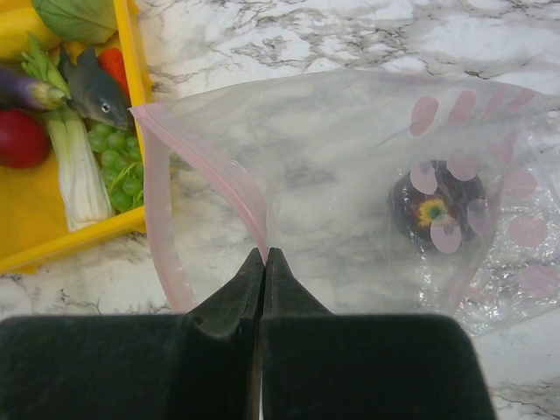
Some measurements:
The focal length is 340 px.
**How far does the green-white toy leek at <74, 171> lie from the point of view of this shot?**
Approximately 0.376 m.

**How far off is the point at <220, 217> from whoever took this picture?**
Approximately 0.374 m.

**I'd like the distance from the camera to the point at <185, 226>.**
Approximately 0.380 m.

